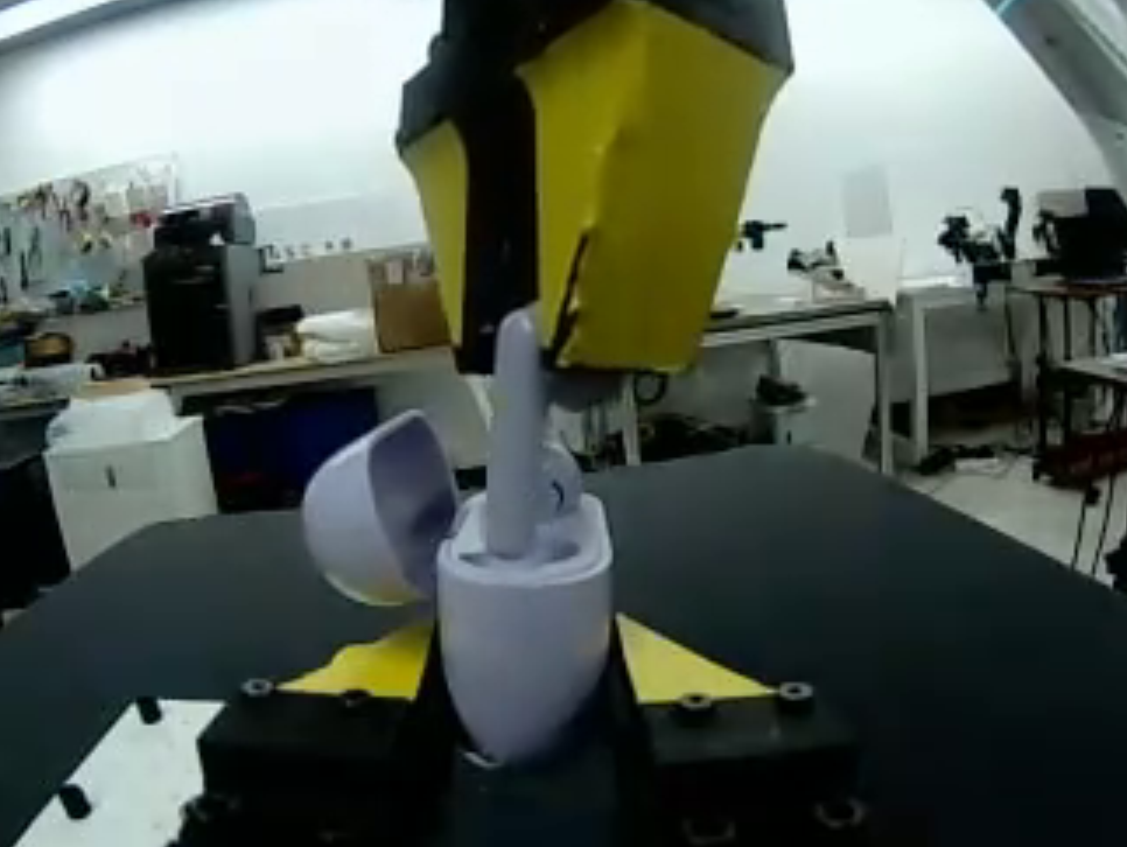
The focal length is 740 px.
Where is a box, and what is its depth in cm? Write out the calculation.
Location: (404, 288)
Edge pixels: (399, 255), (415, 348)
Size in pixels = sqrt((415 - 399)^2 + (348 - 255)^2) = 94 px
Real size ≈ 31.9 cm
Depth = focal length * real size / size in pixels = 740 * 31.9 / 94 = 251.1 cm
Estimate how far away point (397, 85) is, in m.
3.038
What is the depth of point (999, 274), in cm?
254.9
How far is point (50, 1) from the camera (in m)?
2.468
